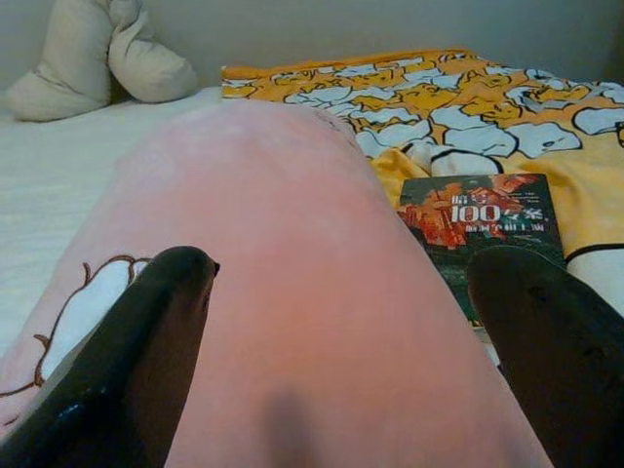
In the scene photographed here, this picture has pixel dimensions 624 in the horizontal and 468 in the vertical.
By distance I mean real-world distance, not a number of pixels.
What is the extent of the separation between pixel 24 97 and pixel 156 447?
117.7cm

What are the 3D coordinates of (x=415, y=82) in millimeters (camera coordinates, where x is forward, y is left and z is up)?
(945, -250, 357)

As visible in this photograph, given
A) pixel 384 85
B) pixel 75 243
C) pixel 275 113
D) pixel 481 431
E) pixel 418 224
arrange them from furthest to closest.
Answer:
1. pixel 384 85
2. pixel 418 224
3. pixel 275 113
4. pixel 75 243
5. pixel 481 431

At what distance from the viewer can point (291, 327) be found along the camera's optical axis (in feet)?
0.54

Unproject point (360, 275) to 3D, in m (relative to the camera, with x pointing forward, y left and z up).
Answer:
(0.183, -0.022, -0.020)

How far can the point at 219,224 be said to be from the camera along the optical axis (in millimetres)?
207

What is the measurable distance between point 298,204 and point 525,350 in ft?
0.49

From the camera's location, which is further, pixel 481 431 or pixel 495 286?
pixel 481 431

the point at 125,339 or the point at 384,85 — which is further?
the point at 384,85

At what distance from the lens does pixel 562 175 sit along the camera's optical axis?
0.38 metres

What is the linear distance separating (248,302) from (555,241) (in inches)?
10.77

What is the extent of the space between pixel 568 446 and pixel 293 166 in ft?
0.65

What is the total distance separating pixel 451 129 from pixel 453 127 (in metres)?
0.01

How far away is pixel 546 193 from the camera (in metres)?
0.37

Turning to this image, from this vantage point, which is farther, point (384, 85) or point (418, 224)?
point (384, 85)

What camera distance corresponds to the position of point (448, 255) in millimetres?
343

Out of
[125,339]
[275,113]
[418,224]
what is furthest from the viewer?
[418,224]

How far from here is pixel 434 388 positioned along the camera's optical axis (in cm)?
15.2

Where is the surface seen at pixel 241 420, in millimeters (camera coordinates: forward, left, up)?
(143, 25, -68)

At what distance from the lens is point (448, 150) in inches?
18.09

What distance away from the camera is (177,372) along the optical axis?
7.8cm

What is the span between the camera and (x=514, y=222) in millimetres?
352

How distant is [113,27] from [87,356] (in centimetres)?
116.2
